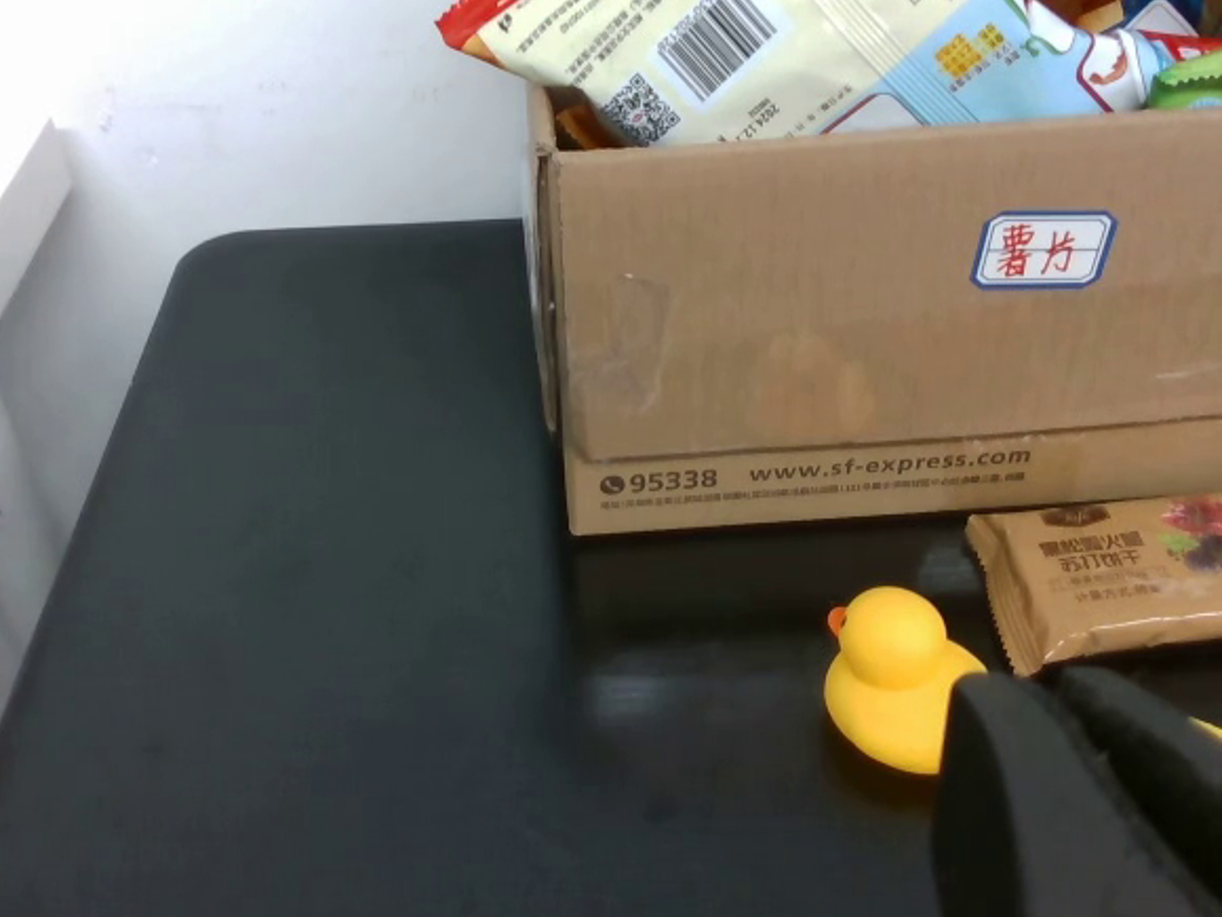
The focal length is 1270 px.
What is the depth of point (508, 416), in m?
0.442
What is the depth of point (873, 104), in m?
0.330
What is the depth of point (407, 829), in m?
0.317
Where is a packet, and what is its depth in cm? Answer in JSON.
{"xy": [1102, 578], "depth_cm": 35.0}
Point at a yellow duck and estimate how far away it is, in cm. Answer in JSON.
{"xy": [896, 667], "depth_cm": 32.0}
